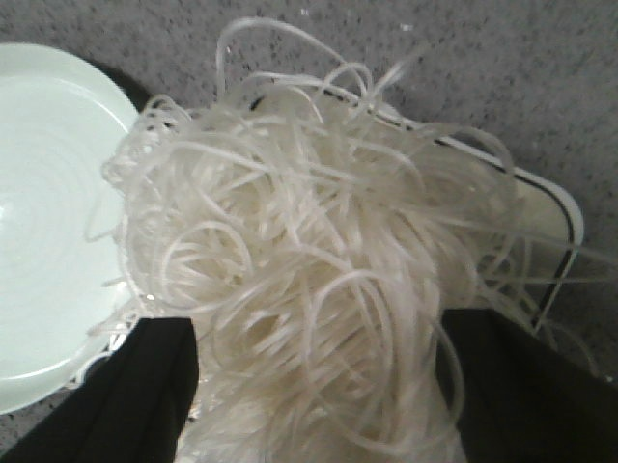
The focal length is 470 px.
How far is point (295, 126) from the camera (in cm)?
14.7
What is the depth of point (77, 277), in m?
0.24
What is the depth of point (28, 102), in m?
0.26
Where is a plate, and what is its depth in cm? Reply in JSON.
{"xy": [65, 115], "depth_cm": 25.3}
